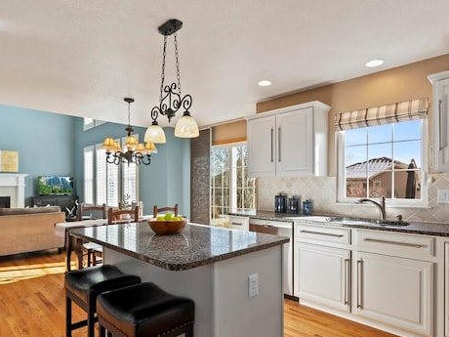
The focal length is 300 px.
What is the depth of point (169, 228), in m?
2.109
